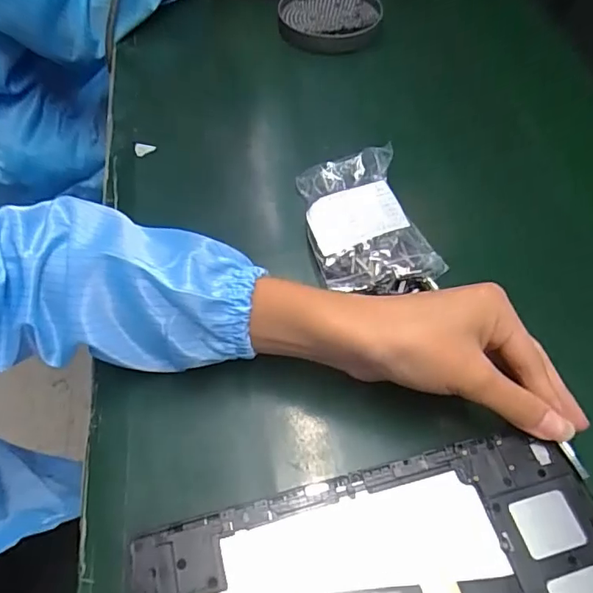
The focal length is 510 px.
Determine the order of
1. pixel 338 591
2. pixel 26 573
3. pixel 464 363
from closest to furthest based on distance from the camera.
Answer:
1. pixel 338 591
2. pixel 464 363
3. pixel 26 573

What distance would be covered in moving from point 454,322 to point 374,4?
48.2 cm

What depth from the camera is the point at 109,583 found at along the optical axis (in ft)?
0.885

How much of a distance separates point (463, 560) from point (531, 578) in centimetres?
3.3

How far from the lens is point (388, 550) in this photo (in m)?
0.257

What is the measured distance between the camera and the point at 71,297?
293mm

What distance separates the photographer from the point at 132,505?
0.294 m

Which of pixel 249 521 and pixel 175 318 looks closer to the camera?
pixel 249 521

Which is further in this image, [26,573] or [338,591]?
[26,573]

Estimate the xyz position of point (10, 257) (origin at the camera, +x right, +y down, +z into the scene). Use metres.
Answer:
(-0.171, -0.023, 0.309)

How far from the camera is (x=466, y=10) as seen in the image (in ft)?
2.721

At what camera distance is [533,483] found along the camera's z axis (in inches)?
10.82

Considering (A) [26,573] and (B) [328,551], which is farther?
(A) [26,573]

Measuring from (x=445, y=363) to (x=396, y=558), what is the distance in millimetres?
101

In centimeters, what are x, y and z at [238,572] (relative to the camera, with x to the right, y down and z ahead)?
(-2.9, 13.6, 25.0)

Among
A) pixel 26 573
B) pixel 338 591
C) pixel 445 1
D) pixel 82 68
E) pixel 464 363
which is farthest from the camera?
pixel 445 1

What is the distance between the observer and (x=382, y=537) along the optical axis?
26.1 cm

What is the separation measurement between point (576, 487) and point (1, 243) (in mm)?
356

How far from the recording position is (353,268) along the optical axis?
14.76 inches

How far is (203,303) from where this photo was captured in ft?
0.931

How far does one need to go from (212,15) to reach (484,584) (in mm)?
655

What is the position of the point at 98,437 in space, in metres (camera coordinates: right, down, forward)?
(-0.121, 0.086, 0.313)

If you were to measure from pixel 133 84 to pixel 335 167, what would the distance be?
0.332 meters
